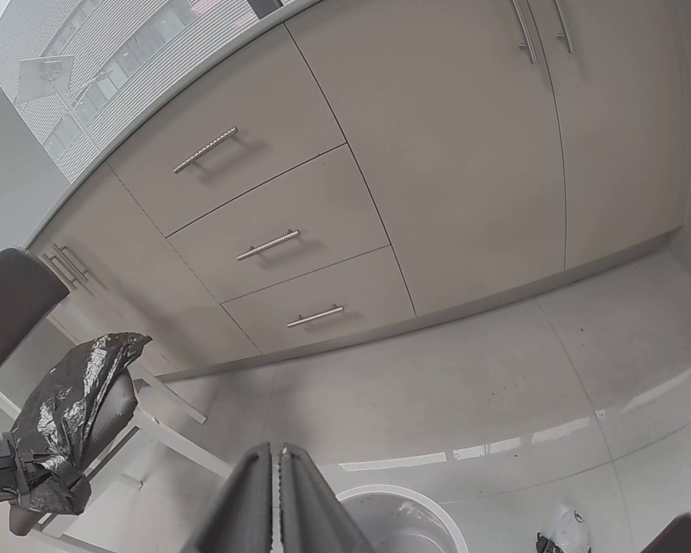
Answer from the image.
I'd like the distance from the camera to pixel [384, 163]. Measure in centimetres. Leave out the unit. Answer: 51.4
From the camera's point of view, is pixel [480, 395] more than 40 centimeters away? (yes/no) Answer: Yes
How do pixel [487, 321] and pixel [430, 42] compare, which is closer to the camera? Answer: pixel [430, 42]
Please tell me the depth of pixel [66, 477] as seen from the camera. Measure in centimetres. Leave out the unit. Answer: 24.3
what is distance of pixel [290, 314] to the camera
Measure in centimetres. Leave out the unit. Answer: 74.2
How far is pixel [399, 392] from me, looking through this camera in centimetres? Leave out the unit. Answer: 72.5
